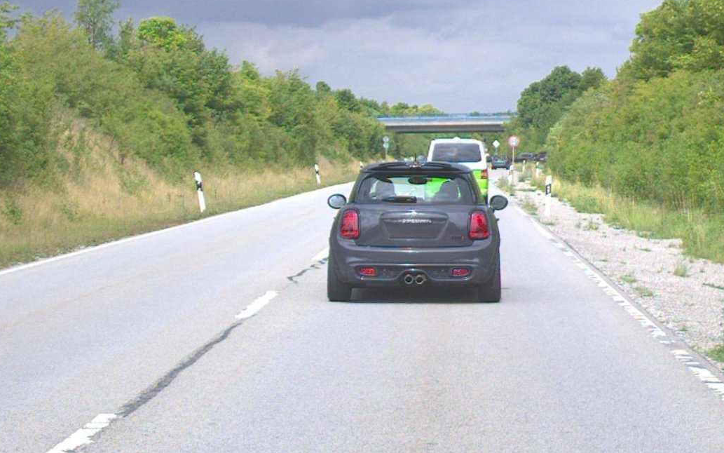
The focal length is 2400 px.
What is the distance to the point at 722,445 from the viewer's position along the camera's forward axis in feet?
40.5

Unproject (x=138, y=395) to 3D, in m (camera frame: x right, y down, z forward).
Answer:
(-1.36, 1.02, 14.73)

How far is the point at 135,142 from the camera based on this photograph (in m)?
77.0

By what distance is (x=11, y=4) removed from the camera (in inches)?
1968

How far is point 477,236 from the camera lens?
22.7m

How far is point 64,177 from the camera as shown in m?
59.3

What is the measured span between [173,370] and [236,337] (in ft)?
9.77

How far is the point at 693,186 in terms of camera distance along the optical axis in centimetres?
5859

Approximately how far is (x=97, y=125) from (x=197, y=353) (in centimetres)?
5613

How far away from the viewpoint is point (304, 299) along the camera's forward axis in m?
24.1

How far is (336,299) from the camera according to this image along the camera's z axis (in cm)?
2427

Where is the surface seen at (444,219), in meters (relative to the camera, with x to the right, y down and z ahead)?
(0.78, -0.06, 22.78)

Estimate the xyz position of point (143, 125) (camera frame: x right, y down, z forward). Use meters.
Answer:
(-6.94, -3.19, 76.73)

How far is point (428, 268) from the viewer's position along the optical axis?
22600mm
